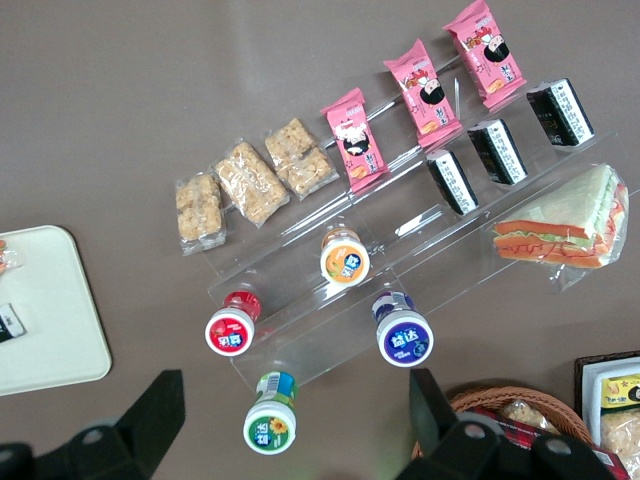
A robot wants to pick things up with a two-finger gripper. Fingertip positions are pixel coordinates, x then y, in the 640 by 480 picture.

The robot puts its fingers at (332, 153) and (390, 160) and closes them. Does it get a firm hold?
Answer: Yes

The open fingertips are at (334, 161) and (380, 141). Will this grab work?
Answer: Yes

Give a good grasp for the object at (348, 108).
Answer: [[333, 157], [379, 137]]

